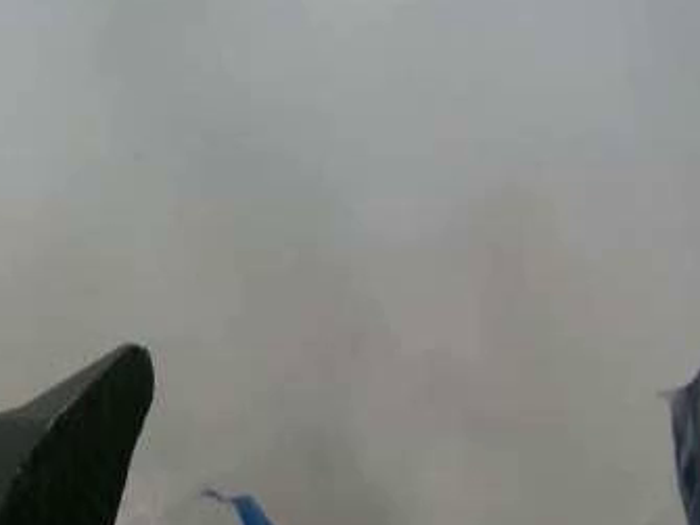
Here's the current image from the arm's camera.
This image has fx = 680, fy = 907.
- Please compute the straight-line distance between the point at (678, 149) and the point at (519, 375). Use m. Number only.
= 0.165
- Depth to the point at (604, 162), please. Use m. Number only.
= 0.479
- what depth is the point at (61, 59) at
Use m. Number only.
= 0.535
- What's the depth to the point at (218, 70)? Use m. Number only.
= 0.515
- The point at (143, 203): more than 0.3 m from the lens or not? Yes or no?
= Yes.
